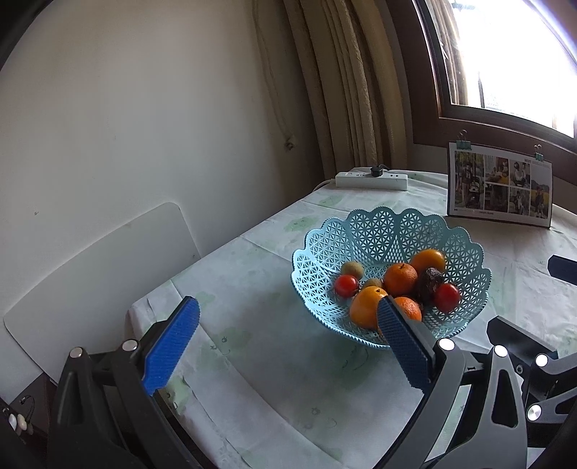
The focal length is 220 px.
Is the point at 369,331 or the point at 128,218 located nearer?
the point at 369,331

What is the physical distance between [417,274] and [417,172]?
1.398ft

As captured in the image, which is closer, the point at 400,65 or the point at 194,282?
the point at 194,282

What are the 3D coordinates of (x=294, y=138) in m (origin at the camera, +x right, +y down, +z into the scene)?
(0.033, -0.383, 0.809)

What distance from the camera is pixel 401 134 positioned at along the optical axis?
2.242ft

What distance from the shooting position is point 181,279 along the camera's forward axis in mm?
331

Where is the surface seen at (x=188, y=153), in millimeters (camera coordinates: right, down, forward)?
(-284, -240, 568)

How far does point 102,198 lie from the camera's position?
1.396ft

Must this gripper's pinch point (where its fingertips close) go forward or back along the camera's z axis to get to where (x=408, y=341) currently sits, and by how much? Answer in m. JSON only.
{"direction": "back", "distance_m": 0.058}

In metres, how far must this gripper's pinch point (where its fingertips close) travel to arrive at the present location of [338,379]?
0.104

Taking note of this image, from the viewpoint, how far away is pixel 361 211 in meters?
0.295

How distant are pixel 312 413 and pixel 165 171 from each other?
0.627 m

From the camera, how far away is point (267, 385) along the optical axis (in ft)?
0.542

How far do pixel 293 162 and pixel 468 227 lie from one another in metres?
0.680

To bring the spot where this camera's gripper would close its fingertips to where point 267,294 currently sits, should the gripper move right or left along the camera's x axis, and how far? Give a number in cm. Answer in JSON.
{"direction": "left", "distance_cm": 2.2}

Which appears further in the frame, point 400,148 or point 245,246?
point 400,148

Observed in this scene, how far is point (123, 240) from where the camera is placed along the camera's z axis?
1.599 feet

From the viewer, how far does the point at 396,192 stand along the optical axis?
18.16 inches

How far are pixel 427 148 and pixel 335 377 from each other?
34.78 inches

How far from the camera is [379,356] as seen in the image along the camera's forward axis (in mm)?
168

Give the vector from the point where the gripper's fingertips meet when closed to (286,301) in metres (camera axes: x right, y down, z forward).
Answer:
(0.000, 0.042, 0.125)

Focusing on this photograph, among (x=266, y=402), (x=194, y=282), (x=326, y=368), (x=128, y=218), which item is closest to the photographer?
(x=266, y=402)

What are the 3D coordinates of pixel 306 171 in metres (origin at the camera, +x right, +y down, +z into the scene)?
(0.085, -0.270, 0.898)

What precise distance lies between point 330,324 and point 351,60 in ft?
2.649

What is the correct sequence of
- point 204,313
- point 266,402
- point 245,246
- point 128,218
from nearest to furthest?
point 266,402 → point 204,313 → point 245,246 → point 128,218

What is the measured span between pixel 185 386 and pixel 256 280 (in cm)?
17.0

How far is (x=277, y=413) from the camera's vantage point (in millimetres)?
141
